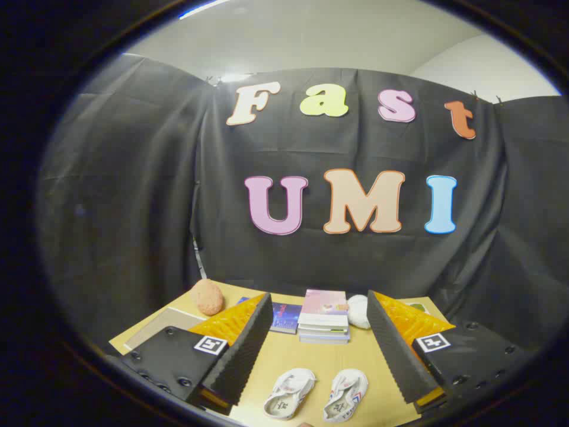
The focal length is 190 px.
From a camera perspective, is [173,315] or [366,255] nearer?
[173,315]

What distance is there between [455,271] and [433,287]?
150 mm

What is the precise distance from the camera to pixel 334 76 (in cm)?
75.4

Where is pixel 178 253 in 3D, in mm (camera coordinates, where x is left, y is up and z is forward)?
(601, -238, 942)

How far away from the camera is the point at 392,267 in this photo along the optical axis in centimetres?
76.5

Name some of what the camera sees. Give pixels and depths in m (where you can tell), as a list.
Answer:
- dark blue book [286,317]: 0.591 m
- flat grey-and-cream board [157,327]
- pale wooden table [290,356]: 0.427 m

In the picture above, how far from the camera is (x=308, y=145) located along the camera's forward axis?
827mm

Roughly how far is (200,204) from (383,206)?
36.25 inches

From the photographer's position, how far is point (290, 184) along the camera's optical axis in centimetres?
86.4

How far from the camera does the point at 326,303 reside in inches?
23.21

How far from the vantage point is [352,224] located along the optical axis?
2.638 ft

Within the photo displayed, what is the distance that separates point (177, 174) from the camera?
93.9cm

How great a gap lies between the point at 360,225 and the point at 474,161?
74.2 centimetres

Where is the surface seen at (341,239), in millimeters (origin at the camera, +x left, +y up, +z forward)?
(-250, -134, 824)

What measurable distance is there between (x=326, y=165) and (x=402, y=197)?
37.4cm

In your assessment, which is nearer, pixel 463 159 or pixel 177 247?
pixel 463 159

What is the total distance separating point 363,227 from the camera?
2.592 feet
